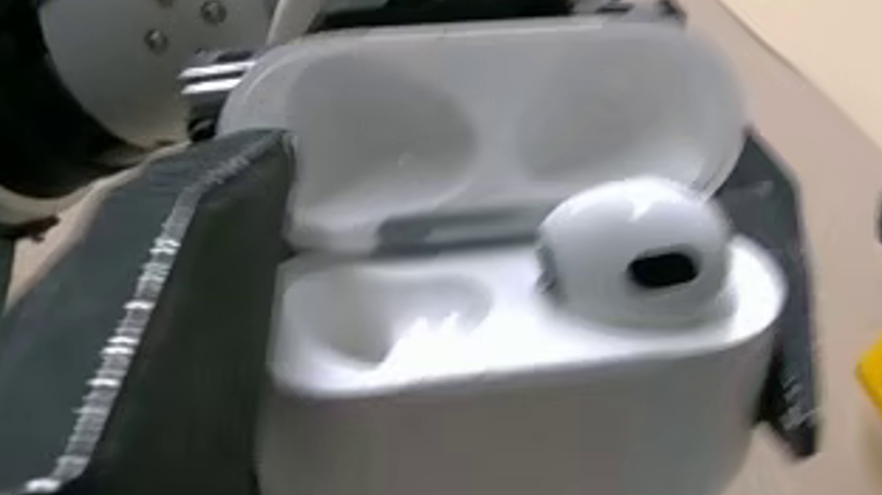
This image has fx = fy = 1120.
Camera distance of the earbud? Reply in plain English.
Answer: 104 mm.
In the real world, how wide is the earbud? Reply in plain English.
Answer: Best guess: 18 mm.
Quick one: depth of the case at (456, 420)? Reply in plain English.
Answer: Close to 103 mm.
